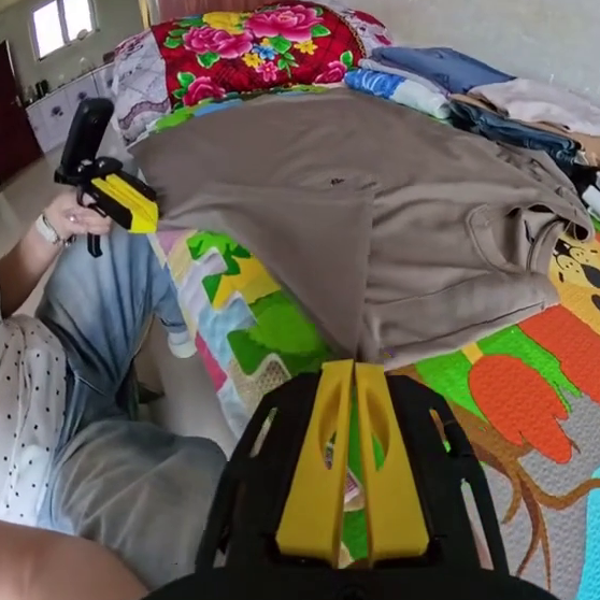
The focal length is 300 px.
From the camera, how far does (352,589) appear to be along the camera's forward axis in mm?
36

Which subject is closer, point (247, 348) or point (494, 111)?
point (247, 348)

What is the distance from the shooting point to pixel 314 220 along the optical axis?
0.373 metres

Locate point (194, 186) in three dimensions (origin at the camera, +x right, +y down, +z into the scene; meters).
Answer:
(-0.179, -0.193, 0.494)

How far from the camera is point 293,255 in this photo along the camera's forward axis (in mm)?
324

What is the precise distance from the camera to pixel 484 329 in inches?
9.78

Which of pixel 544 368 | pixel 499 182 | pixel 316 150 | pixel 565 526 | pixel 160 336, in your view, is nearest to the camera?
pixel 565 526

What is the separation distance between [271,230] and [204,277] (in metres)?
0.092

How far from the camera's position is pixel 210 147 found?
0.614m

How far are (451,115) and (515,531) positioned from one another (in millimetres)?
950

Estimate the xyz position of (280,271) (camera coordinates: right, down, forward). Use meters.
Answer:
(-0.020, -0.028, 0.304)

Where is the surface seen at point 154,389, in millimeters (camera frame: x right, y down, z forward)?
(-523, 289, 990)

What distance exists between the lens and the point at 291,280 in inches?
11.65

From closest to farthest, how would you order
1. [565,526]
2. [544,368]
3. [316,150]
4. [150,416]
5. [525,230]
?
[565,526] → [544,368] → [525,230] → [316,150] → [150,416]

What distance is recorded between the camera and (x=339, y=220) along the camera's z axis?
0.370 meters

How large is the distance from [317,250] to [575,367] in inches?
11.61

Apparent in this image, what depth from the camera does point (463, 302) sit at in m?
0.274

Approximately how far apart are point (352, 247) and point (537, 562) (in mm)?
334

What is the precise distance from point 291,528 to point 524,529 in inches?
8.06

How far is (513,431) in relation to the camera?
18.2 centimetres

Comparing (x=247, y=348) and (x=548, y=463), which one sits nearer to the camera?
(x=548, y=463)

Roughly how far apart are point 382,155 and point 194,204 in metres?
0.336
